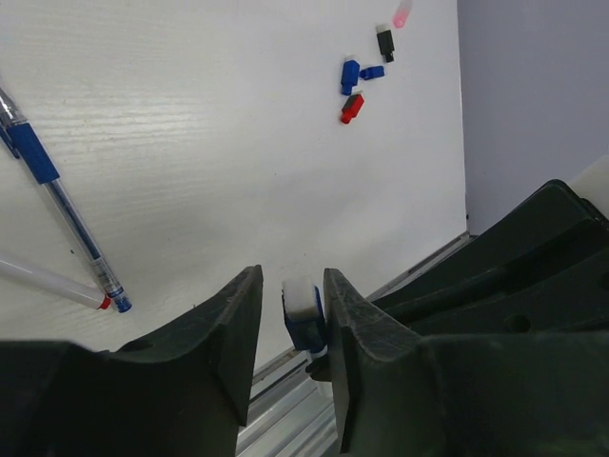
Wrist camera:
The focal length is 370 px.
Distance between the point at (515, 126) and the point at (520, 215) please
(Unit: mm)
570
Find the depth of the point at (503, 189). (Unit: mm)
663
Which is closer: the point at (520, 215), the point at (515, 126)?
point at (520, 215)
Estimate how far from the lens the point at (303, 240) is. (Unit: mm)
343
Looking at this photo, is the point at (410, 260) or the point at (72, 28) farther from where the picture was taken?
point at (410, 260)
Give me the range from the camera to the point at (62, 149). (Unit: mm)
198
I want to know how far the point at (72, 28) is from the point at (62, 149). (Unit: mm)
66
